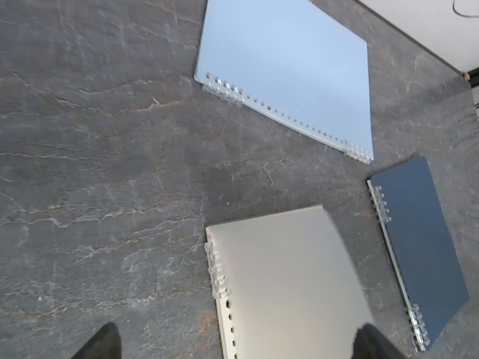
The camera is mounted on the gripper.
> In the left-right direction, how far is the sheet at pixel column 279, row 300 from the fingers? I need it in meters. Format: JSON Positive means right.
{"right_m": 0.037}
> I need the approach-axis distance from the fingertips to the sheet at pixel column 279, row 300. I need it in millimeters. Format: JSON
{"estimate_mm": 144}
